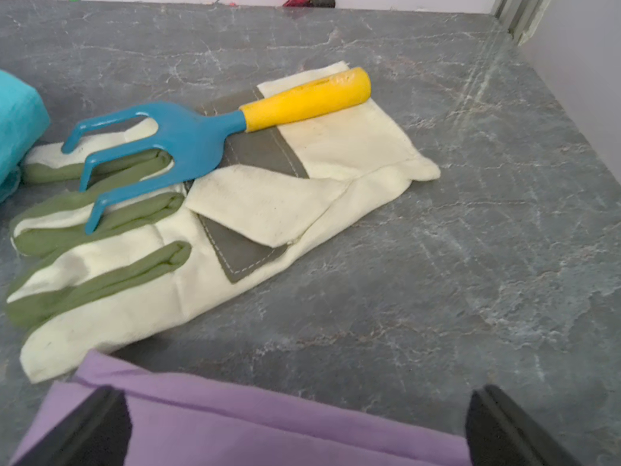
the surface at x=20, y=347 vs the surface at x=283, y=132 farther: the surface at x=283, y=132
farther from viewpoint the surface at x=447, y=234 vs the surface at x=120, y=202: the surface at x=447, y=234
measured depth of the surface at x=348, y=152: 26.3 centimetres
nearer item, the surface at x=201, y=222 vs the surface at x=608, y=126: the surface at x=201, y=222
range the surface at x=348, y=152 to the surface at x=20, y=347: 20.5 centimetres
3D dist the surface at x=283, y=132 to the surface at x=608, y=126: 28.9 centimetres
